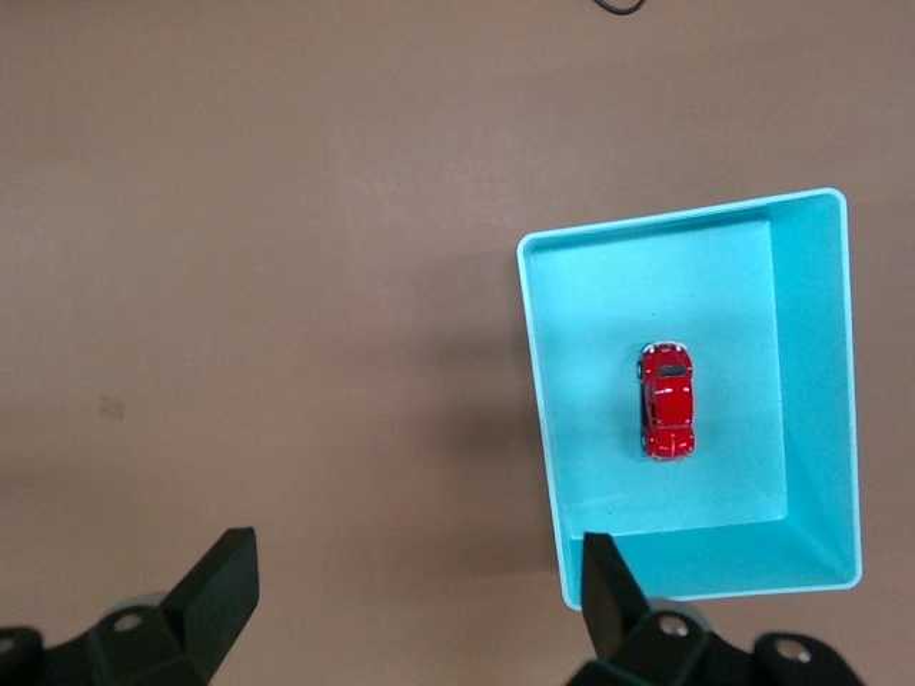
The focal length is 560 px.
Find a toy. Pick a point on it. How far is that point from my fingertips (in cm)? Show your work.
Where the fingertips would meet: pixel (424, 546), depth ≈ 16.4 cm
Toy: pixel (666, 400), depth ≈ 49.5 cm
Ahead = object depth − fingertip depth = 49.5 − 16.4 = 33.1 cm
Right of the fingertips ≈ 19.5 cm
Down from the fingertips ≈ -1.0 cm
Straight-line distance = √(ahead² + right² + down²) = √(33.1² + 19.5² + (-1.0)²) = 38.4 cm
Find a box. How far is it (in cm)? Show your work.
Position in the image: (818, 400)
Opposite edges: (539, 411), (854, 387)
Size in the image = √((854 − 539)² + (411 − 387)²) = 316 px
Physical size ≈ 25.8 cm
Distance from the camera = focal length × physical size / size in the image = 560 × 25.8 / 316 = 45.7 cm
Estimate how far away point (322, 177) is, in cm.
52.9
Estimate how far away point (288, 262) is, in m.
0.545
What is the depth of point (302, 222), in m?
0.538
